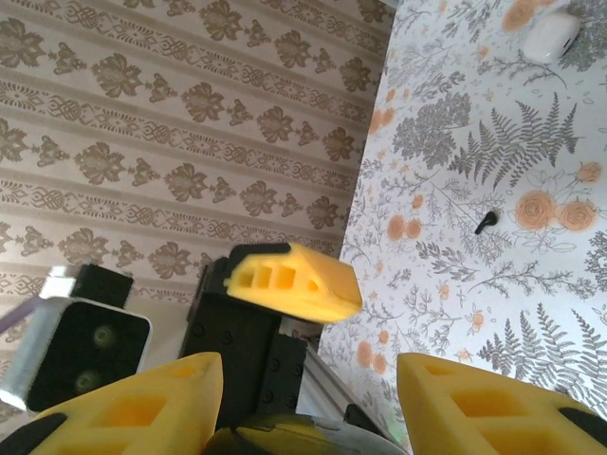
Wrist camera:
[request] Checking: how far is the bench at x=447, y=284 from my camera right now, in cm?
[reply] I'd estimate 45 centimeters.
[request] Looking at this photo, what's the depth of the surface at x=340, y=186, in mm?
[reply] About 767 millimeters.
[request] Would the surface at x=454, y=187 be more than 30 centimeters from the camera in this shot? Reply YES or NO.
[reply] YES
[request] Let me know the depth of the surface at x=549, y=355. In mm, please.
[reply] The depth is 331 millimeters.
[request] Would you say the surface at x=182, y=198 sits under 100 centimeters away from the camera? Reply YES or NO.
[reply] YES
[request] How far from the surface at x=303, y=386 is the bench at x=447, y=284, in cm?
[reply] I'd say 42 centimeters.
